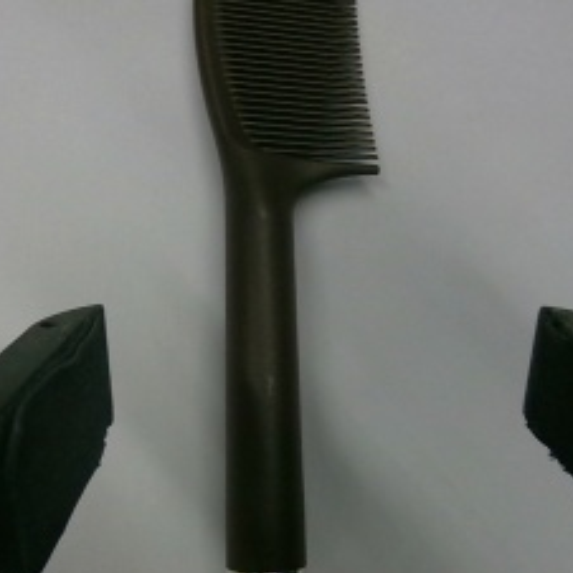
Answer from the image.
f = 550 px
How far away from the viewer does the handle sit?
about 5.1 inches
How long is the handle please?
about 3.8 inches
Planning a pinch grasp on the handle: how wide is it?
about 0.7 inches
